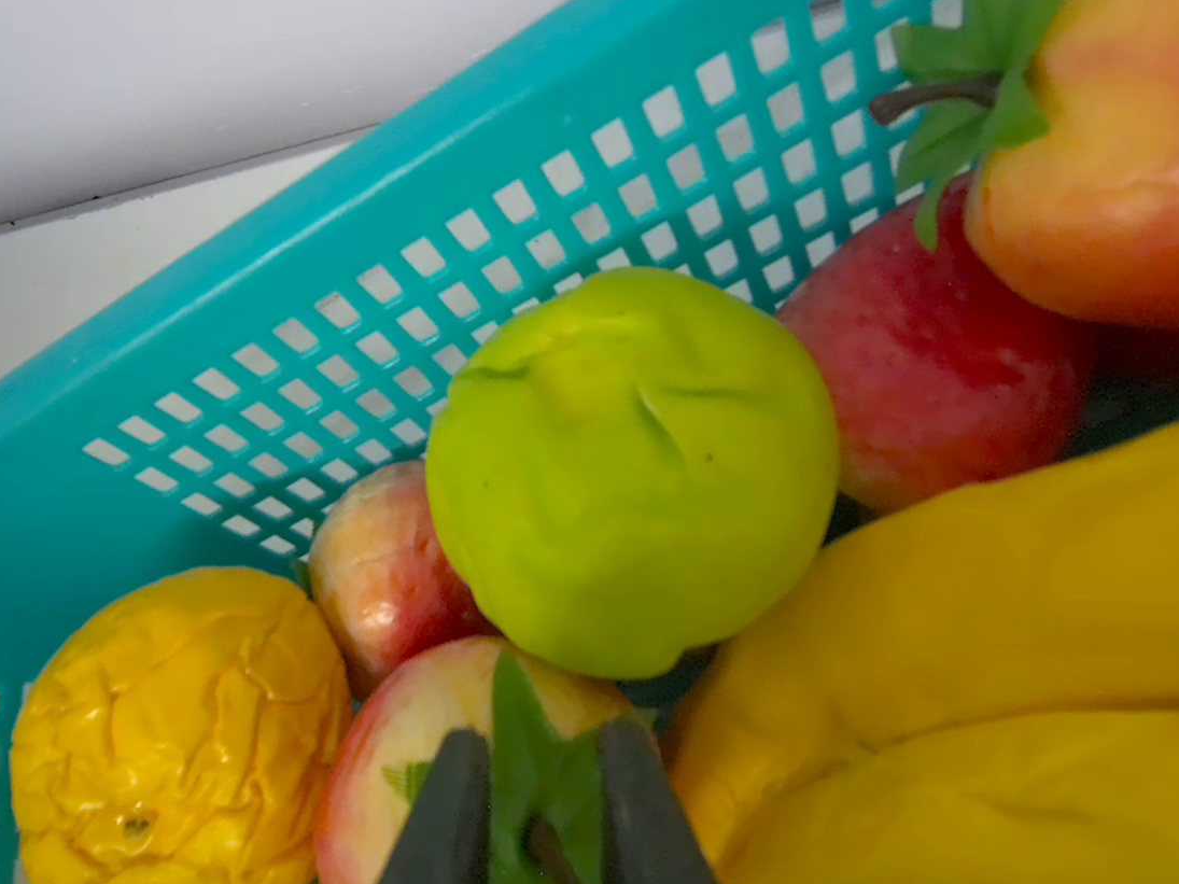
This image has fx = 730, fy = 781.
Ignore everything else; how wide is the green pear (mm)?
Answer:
70
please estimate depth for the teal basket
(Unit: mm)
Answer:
145
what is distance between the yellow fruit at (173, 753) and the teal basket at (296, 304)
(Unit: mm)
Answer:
79
